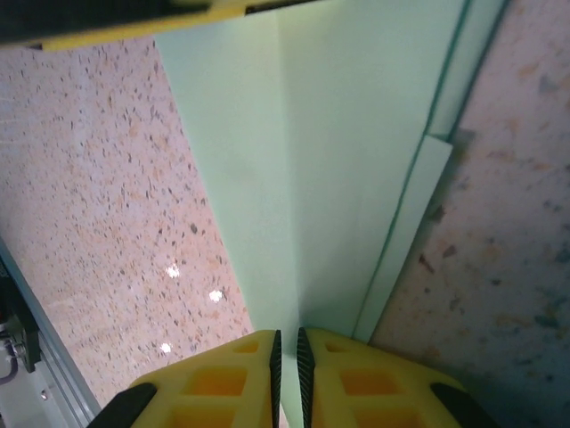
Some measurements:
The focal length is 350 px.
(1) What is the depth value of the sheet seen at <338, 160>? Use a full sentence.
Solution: Along the camera's viewing axis, the sheet seen at <338, 160> is 74 mm out.
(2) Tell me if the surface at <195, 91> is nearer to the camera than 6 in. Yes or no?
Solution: yes
